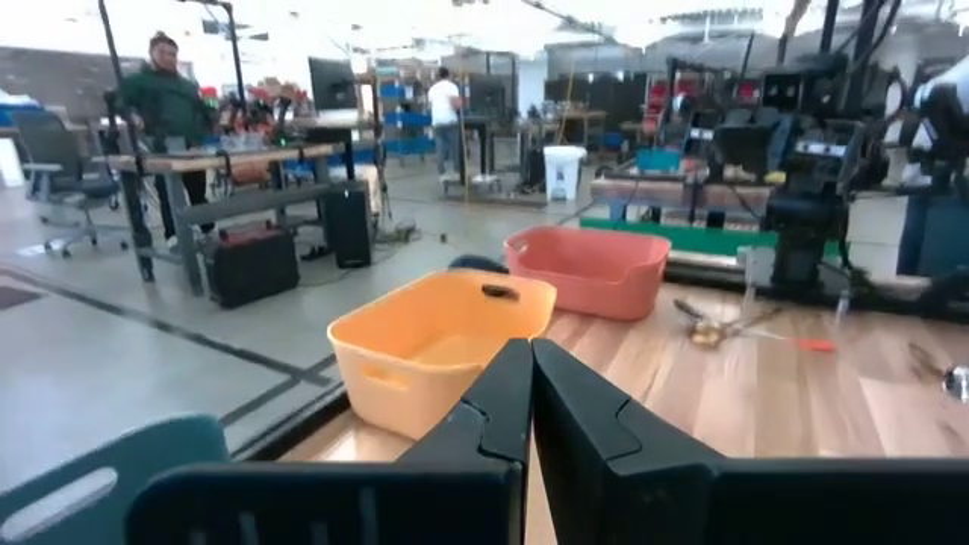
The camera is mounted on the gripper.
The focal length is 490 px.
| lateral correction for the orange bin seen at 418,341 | left: 8.5 cm |
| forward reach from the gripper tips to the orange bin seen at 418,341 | 37.1 cm |
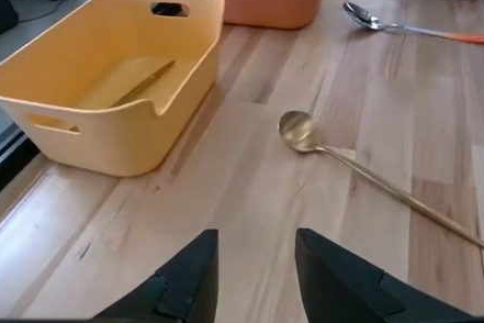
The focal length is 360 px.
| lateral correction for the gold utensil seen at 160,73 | left: 8.5 cm |
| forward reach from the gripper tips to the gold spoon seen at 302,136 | 19.9 cm |
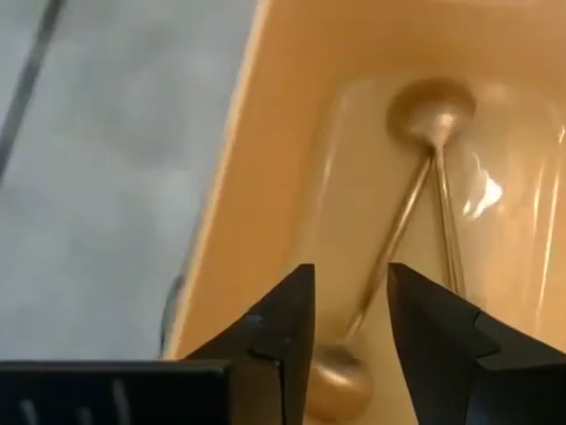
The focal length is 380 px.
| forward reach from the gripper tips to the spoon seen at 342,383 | 2.8 cm |
